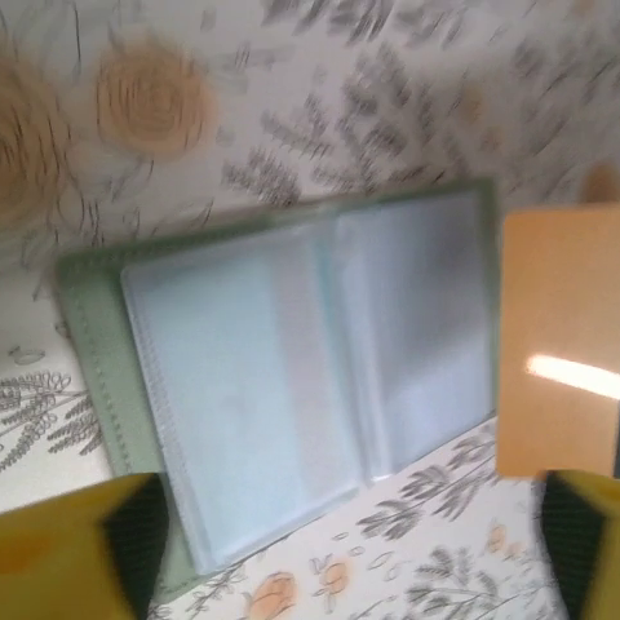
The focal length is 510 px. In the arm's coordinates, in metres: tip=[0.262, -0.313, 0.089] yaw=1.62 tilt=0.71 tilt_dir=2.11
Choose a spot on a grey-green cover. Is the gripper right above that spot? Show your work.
Grey-green cover: at (91, 296)
Where the gripper would land: (218, 407)
Error right in the image ≈ -0.030 m
Error up in the image ≈ 0.035 m
Image right, in the arm's axes = (cos(yaw), sin(yaw)) = (cos(1.62), sin(1.62)) = (-0.049, 0.999)
Image up, in the arm's axes = (-sin(yaw), cos(yaw)) = (-0.999, -0.049)
Move = error right × image right + error up × image up = -0.030 × (-0.049, 0.999) + 0.035 × (-0.999, -0.049) = (-0.033, -0.032) m
Target = tip + move = (0.262, -0.313) + (-0.033, -0.032) = (0.229, -0.345) m
Length of the move = √((-0.033)² + (-0.032)²) = 0.046 m
Lined up (within 0.02 m)? 0.046 ≥ 0.02, so no
